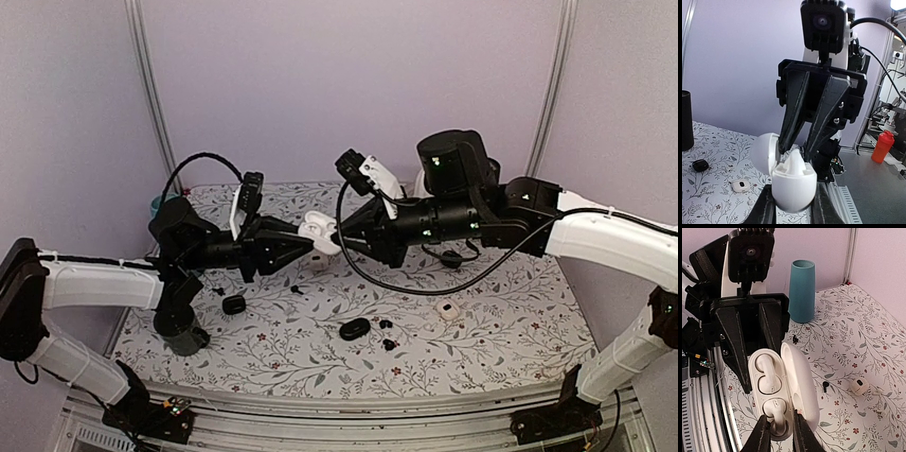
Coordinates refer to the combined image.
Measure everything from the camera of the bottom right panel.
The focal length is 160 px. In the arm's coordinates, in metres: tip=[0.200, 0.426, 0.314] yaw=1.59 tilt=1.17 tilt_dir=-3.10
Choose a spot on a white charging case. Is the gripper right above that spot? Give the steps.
White charging case: pixel (783, 386)
Going straight down, the gripper lands at: (781, 420)
Gap right in the picture ≈ 0.002 m
Gap up in the picture ≈ 0.021 m
Picture right, in the arm's axes = (cos(yaw), sin(yaw)) = (cos(1.59), sin(1.59)) = (-0.019, 1.000)
Picture up, in the arm's axes = (-sin(yaw), cos(yaw)) = (-1.000, -0.019)
Move = gap right × picture right + gap up × picture up = 0.002 × (-0.019, 1.000) + 0.021 × (-1.000, -0.019) = (-0.021, 0.002) m
New position = tip + move = (0.200, 0.426) + (-0.021, 0.002) = (0.179, 0.428) m
Length of the move = √((-0.021)² + 0.002²) = 0.021 m
Lined up (within 0.02 m)? 0.021 ≥ 0.02, so no
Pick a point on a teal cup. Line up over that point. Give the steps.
Teal cup: pixel (802, 291)
Going straight down, the gripper lands at: (781, 420)
Gap right in the picture ≈ 0.065 m
Gap up in the picture ≈ 0.405 m
Picture right, in the arm's axes = (cos(yaw), sin(yaw)) = (cos(1.59), sin(1.59)) = (-0.019, 1.000)
Picture up, in the arm's axes = (-sin(yaw), cos(yaw)) = (-1.000, -0.019)
Move = gap right × picture right + gap up × picture up = 0.065 × (-0.019, 1.000) + 0.405 × (-1.000, -0.019) = (-0.406, 0.057) m
New position = tip + move = (0.200, 0.426) + (-0.406, 0.057) = (-0.206, 0.483) m
Length of the move = √((-0.406)² + 0.057²) = 0.410 m
Lined up before the move (within 0.02 m)? 0.410 ≥ 0.02, so no
